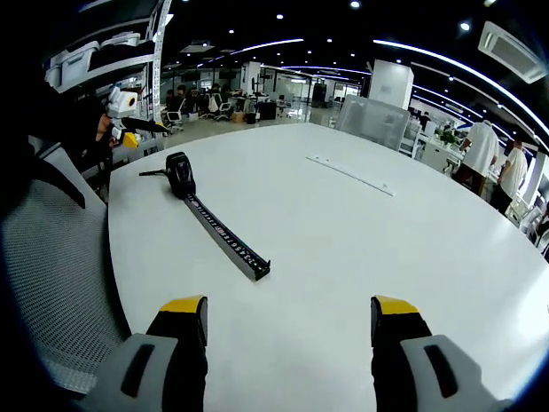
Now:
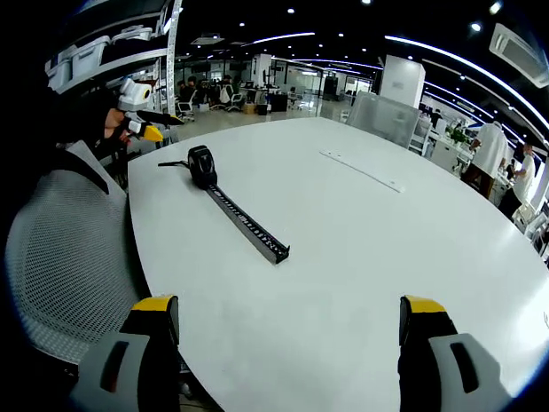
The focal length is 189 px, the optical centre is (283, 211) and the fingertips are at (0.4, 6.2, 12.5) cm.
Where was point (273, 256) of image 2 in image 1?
[252, 272]
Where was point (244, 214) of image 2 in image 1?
[221, 225]
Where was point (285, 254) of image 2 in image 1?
[265, 270]
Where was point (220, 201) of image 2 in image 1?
[197, 211]
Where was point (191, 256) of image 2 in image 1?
[165, 271]
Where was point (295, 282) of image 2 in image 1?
[277, 301]
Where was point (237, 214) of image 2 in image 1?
[214, 225]
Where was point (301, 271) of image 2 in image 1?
[282, 287]
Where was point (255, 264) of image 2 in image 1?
[234, 280]
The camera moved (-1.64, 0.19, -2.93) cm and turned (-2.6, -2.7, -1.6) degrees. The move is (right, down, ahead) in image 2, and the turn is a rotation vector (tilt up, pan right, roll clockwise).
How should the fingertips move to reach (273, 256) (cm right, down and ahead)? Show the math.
Same point in image 1: (252, 272)
Lens distortion: too large to triangulate
Depth ≈ 26.0 cm
Right of the camera = (x - centre x) × depth / focal length = (273 - 283) × 26.0 / 189 = -1.4 cm
Down from the camera = (y - centre y) × depth / focal length = (256 - 211) × 26.0 / 189 = 6.2 cm
From the fingertips = (right, down, depth) - fingertips = (-1.4, 6.2, 26.0) - (0.4, 6.2, 12.5) = (-1.8, 0.0, 13.5) cm
If I closed now, would that point be between the fingertips? no
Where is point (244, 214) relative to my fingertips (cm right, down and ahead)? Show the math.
Same point in image 1: (221, 225)
Lens distortion: too large to triangulate
Depth ≈ 32.5 cm
Right of the camera ≈ -6.9 cm
Down from the camera ≈ 0.5 cm
From the fingertips = (right, down, depth) - fingertips = (-6.9, 0.5, 32.5) - (0.4, 6.2, 12.5) = (-7.3, -5.7, 20.0) cm
If I closed now, would that point be between the fingertips? no
